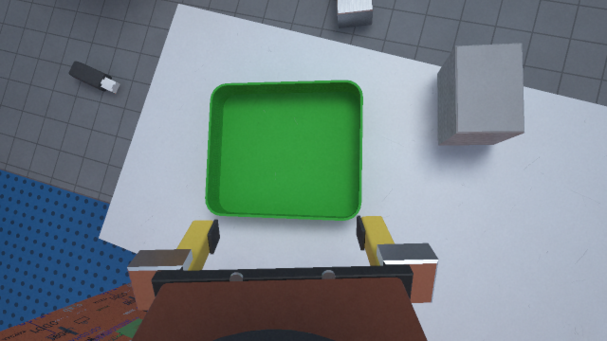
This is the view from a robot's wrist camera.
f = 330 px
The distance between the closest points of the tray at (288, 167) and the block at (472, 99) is 2.7 inches.
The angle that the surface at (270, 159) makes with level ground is 0 degrees.
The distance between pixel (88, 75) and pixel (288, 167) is 9.6 inches.
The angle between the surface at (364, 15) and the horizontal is 88 degrees.
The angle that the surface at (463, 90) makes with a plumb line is 90 degrees.
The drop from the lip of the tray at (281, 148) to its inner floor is 1.1 inches.
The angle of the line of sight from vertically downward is 10 degrees.
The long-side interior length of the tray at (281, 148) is 5.5 inches.
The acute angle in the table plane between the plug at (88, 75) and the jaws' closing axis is 27 degrees.
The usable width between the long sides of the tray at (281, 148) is 4.8 inches.
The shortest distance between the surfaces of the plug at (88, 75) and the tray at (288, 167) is 4.8 inches.
